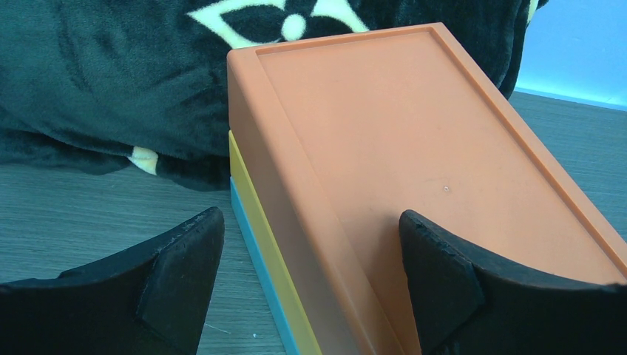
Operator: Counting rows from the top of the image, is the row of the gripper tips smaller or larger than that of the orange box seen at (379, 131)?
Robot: The row number is larger for the gripper tips.
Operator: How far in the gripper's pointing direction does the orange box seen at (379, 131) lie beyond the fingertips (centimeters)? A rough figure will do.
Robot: Roughly 5 cm ahead of the tips.
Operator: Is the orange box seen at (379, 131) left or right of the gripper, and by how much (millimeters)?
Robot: Best guess: 38 mm right.
